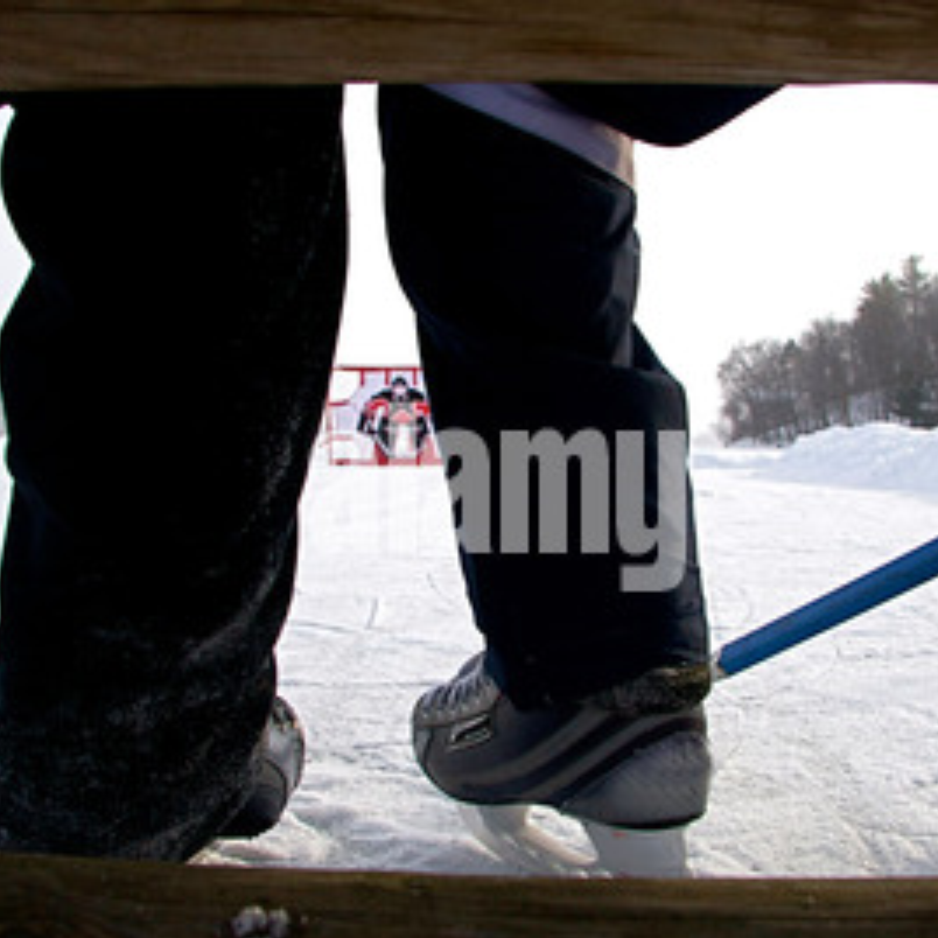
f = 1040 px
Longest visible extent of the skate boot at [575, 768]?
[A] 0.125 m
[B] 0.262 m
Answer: B
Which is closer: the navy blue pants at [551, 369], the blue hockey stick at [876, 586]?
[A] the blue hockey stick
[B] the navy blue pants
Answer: B
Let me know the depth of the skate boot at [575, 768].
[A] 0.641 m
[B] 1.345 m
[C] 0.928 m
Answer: C
